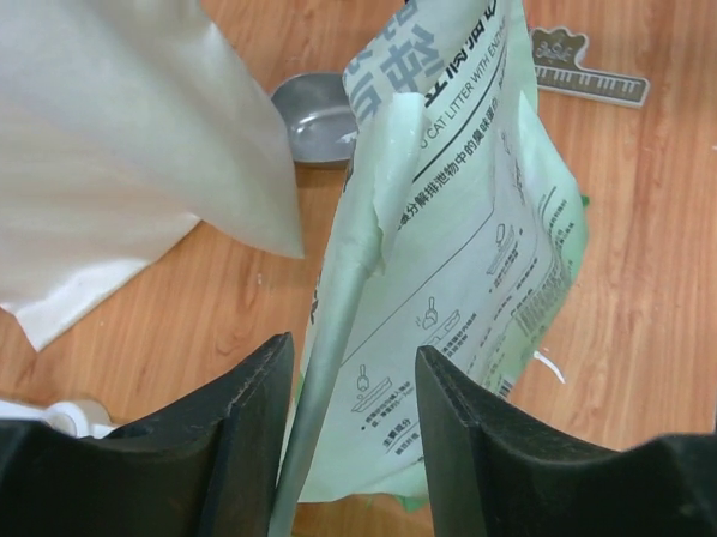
- The bag at <120, 126> should sit in the middle of the final image. Trimming is not allowed, only adding canvas: which side, left or right?
- Left
- Would pushing the scoop at <312, 102> toward the gripper mean moving it rightward in the camera's view?
- Yes
- If the image were rotated a full 360 degrees, which side would the bag at <120, 126> be on, right or left?
- Left
